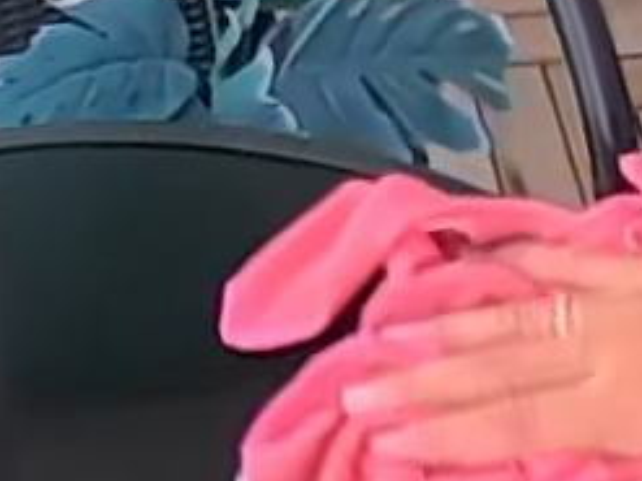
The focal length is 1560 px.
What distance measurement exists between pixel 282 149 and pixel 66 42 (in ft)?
0.72

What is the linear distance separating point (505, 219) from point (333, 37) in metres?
0.26

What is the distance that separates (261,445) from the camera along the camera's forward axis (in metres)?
0.50

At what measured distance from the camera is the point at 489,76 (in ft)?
2.52

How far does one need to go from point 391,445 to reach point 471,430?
2.5 centimetres

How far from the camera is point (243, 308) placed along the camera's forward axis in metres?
0.54

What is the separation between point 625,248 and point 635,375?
0.211ft

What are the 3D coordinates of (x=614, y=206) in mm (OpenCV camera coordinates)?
(100, -12, 547)

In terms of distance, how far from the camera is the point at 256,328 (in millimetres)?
537

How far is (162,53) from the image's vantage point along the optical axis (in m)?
0.77

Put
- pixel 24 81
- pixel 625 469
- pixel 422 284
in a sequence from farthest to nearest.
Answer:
pixel 24 81 → pixel 422 284 → pixel 625 469

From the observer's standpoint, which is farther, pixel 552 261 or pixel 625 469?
pixel 552 261

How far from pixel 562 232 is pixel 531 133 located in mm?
1034

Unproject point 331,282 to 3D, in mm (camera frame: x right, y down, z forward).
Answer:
(3, 14, 542)

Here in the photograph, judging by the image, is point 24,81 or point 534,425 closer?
point 534,425

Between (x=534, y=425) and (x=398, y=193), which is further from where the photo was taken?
(x=398, y=193)

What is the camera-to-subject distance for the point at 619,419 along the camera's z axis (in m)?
0.49

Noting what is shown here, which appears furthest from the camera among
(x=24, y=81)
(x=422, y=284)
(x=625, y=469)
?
(x=24, y=81)

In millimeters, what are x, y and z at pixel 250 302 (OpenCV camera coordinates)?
(-24, 22, 543)

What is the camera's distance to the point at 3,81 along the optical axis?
30.19 inches

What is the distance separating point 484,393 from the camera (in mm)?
503

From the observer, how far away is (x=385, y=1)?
0.79 metres

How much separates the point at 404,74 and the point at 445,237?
244 millimetres
